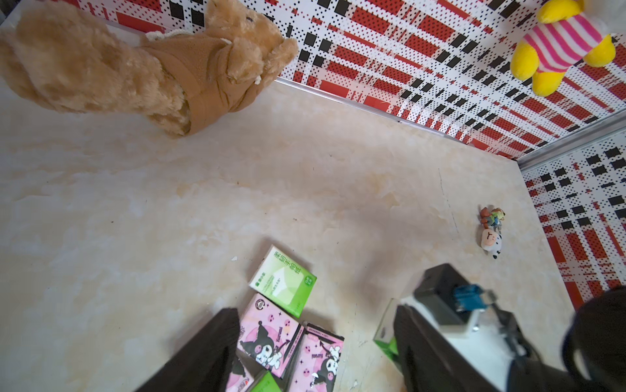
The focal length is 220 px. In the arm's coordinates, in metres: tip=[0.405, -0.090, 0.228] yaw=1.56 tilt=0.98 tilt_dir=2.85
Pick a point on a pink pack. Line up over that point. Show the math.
Pink pack: at (270, 334)
Going straight down, the gripper lands at: (253, 311)
Error right in the picture ≈ 0.022 m
Error up in the picture ≈ -0.021 m
Picture right, in the arm's axes = (cos(yaw), sin(yaw)) = (cos(1.56), sin(1.56)) = (0.011, 1.000)
Picture up, in the arm's axes = (-sin(yaw), cos(yaw)) = (-1.000, 0.011)
Move = error right × picture right + error up × picture up = 0.022 × (0.011, 1.000) + (-0.021) × (-1.000, 0.011) = (0.021, 0.022) m
New position = tip + move = (0.405, -0.090) + (0.021, 0.022) = (0.426, -0.068) m
Distance to move = √(0.021² + 0.022²) = 0.030 m
Lined up to begin with (within 0.02 m)? 0.030 ≥ 0.02, so no
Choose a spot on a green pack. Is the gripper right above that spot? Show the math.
Green pack: at (281, 281)
Going straight down, the gripper lands at: (253, 311)
Error right in the picture ≈ 0.031 m
Error up in the picture ≈ 0.032 m
Picture right, in the arm's axes = (cos(yaw), sin(yaw)) = (cos(1.56), sin(1.56)) = (0.011, 1.000)
Picture up, in the arm's axes = (-sin(yaw), cos(yaw)) = (-1.000, 0.011)
Move = error right × picture right + error up × picture up = 0.031 × (0.011, 1.000) + 0.032 × (-1.000, 0.011) = (-0.032, 0.031) m
New position = tip + move = (0.405, -0.090) + (-0.032, 0.031) = (0.373, -0.059) m
Distance to move = √((-0.032)² + 0.031²) = 0.045 m
Lined up (within 0.02 m)? 0.045 ≥ 0.02, so no
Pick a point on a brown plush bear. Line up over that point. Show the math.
Brown plush bear: at (183, 79)
Going straight down, the gripper lands at: (253, 311)
Error right in the picture ≈ -0.112 m
Error up in the picture ≈ 0.214 m
Picture right, in the arm's axes = (cos(yaw), sin(yaw)) = (cos(1.56), sin(1.56)) = (0.011, 1.000)
Picture up, in the arm's axes = (-sin(yaw), cos(yaw)) = (-1.000, 0.011)
Move = error right × picture right + error up × picture up = -0.112 × (0.011, 1.000) + 0.214 × (-1.000, 0.011) = (-0.215, -0.110) m
New position = tip + move = (0.405, -0.090) + (-0.215, -0.110) = (0.190, -0.200) m
Distance to move = √((-0.215)² + (-0.110)²) = 0.242 m
Lined up to begin with (within 0.02 m)? 0.242 ≥ 0.02, so no
